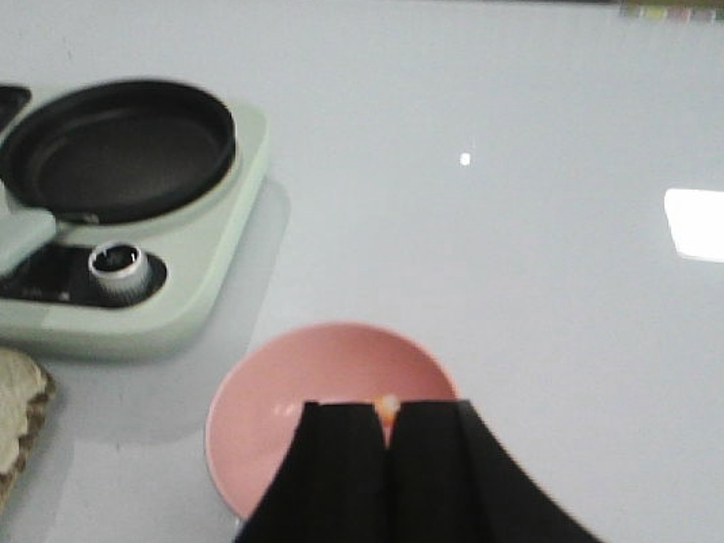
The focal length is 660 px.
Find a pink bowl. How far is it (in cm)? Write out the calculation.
Location: (264, 417)
Edge pixels: (208, 457), (411, 341)
Span in pixels = sqrt((411 - 208)**2 + (457 - 341)**2) = 234 px
Real span ~ 12.7 cm
Depth = focal length * real span / span in pixels = 660 * 12.7 / 234 = 35.8 cm
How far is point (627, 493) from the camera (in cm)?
38.5
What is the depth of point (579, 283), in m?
0.497
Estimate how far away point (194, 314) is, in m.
0.411
